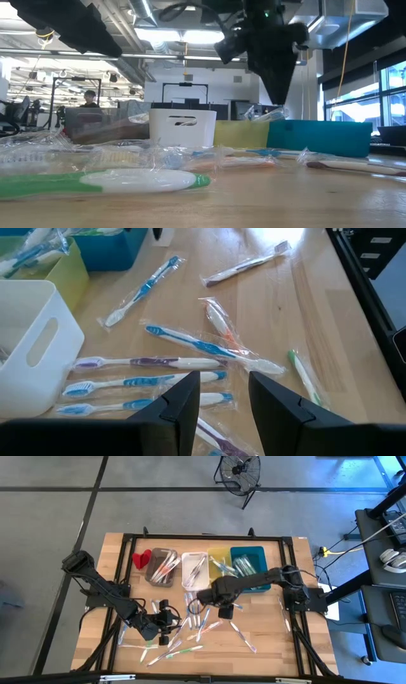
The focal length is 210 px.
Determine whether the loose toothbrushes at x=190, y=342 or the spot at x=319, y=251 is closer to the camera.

loose toothbrushes at x=190, y=342

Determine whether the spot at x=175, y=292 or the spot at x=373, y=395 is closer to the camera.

spot at x=373, y=395

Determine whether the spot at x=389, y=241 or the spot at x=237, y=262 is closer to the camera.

spot at x=237, y=262

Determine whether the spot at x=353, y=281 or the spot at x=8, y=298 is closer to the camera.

spot at x=8, y=298

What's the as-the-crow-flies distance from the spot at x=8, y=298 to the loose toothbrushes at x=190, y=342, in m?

0.227

